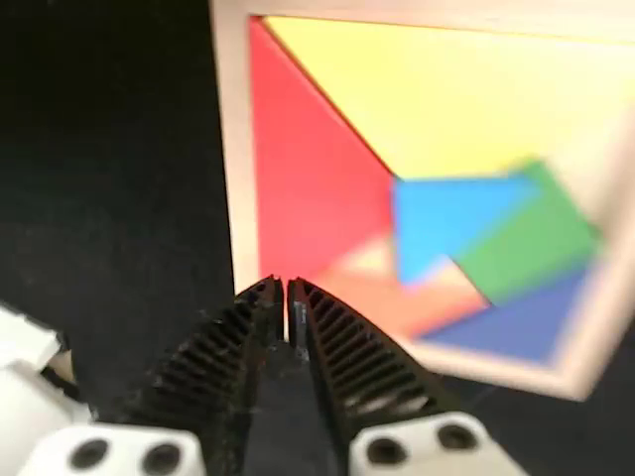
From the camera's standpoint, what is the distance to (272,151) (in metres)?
0.129

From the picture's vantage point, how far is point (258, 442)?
0.225m

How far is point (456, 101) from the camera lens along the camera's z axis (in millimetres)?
115

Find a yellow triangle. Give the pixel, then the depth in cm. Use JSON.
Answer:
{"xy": [446, 99], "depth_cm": 11.5}

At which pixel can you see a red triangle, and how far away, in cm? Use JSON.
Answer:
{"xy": [308, 188], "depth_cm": 13.3}

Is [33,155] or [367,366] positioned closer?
[367,366]

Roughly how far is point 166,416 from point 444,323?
98 millimetres

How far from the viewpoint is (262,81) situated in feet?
0.390

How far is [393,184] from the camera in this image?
128mm

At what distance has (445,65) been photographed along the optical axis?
4.35 inches

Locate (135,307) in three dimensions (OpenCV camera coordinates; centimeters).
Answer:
(-7.2, 3.1, 18.5)

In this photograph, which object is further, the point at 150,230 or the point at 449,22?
the point at 150,230

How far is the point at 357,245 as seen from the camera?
0.462 ft

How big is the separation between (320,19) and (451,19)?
0.031 meters

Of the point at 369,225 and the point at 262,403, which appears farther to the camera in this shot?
the point at 262,403

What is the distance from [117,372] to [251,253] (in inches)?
4.39

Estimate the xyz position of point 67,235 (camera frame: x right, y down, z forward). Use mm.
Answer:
(-91, 2, 169)

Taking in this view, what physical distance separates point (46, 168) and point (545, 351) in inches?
6.98

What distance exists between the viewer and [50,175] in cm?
15.4
